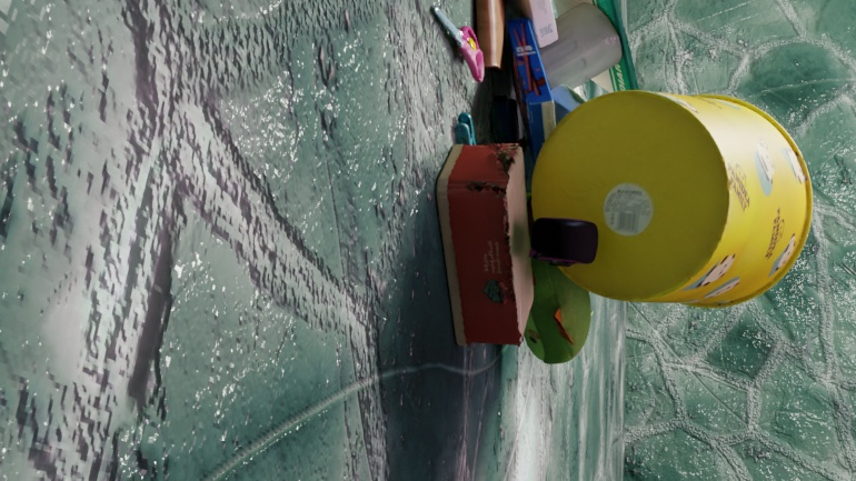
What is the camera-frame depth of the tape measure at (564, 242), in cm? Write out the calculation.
Edge pixels: (529, 239), (598, 239)
Actual size parallel to the image plane ≈ 5.8 cm
Apparent size = 598 − 529 = 69 px
Focal length ≈ 1020 px
Distance from the camera = focal length × actual size ÷ apparent size = 1020 × 5.8 ÷ 69 = 85.7 cm
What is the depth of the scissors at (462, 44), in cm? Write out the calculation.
Edge pixels: (434, 5), (482, 81)
Actual size parallel to the image plane ≈ 7.9 cm
Apparent size = √((482 − 434)² + (81 − 5)²) = 90 px
Distance from the camera = focal length × actual size ÷ apparent size = 1020 × 7.9 ÷ 90 = 89.5 cm
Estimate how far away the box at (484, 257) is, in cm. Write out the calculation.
Edge pixels: (477, 144), (492, 345)
Actual size parallel to the image plane ≈ 17.6 cm
Apparent size = √((492 − 477)² + (345 − 144)²) = 202 px
Distance from the camera = focal length × actual size ÷ apparent size = 1020 × 17.6 ÷ 202 = 88.9 cm
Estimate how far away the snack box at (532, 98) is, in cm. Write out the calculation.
Edge pixels: (512, 19), (540, 150)
Actual size parallel to the image plane ≈ 13.8 cm
Apparent size = √((540 − 512)² + (150 − 19)²) = 134 px
Distance from the camera = focal length × actual size ÷ apparent size = 1020 × 13.8 ÷ 134 = 105.0 cm
